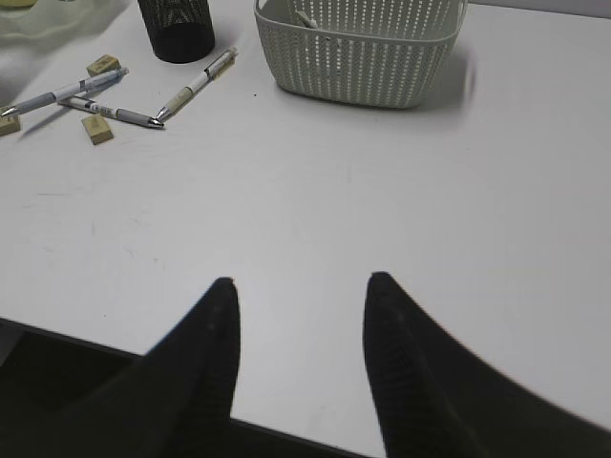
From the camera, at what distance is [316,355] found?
34.1 centimetres

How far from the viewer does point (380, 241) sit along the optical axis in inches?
15.74

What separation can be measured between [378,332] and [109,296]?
1.077 ft

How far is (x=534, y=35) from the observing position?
58.2 cm

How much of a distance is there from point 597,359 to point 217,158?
36.0 centimetres

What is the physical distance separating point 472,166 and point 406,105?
9.8 centimetres

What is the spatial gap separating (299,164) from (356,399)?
227mm

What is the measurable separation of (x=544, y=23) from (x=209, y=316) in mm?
649

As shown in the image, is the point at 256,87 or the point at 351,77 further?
the point at 256,87

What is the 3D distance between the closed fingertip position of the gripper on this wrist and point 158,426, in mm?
63

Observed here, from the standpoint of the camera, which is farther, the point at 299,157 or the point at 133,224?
the point at 299,157

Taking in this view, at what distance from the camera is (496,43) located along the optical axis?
1.886 feet

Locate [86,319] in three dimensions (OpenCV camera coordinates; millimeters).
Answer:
(-171, 84, 366)

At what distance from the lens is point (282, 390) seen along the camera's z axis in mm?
326

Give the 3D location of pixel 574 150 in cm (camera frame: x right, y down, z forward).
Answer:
(26.0, -6.0, 46.0)

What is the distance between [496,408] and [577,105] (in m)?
0.525

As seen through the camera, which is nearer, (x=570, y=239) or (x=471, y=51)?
(x=570, y=239)

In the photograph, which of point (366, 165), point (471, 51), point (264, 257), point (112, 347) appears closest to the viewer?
point (112, 347)

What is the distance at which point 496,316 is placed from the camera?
1.165 feet

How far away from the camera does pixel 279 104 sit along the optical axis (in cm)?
51.8

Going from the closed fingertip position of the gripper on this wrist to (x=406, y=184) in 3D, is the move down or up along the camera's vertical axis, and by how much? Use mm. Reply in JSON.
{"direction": "up", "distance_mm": 51}

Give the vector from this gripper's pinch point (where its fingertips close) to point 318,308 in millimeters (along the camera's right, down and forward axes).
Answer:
(10, 50, 242)

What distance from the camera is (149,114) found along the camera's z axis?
20.22 inches

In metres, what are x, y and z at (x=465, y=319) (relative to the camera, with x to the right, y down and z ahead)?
(0.119, 0.081, 0.354)

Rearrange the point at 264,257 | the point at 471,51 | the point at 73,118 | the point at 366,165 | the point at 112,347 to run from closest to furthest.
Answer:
the point at 112,347 < the point at 264,257 < the point at 366,165 < the point at 73,118 < the point at 471,51

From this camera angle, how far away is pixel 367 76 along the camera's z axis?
18.50 inches

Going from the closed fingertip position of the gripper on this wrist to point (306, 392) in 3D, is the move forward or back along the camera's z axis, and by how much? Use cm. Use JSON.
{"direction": "forward", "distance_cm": 20.4}
